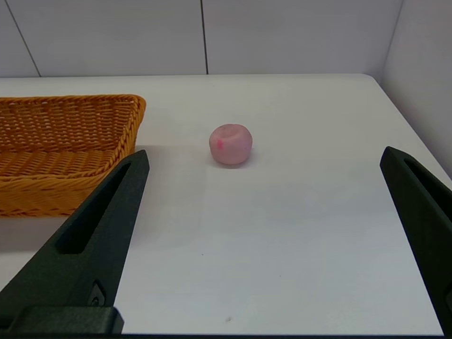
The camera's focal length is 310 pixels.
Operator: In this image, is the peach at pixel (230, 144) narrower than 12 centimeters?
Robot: yes
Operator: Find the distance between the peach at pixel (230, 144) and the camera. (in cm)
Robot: 40.1 centimeters from the camera.
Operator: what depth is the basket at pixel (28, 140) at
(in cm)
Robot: Maybe 45.4 centimeters.
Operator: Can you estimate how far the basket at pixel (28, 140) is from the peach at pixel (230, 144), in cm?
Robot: Just about 30.9 centimeters.
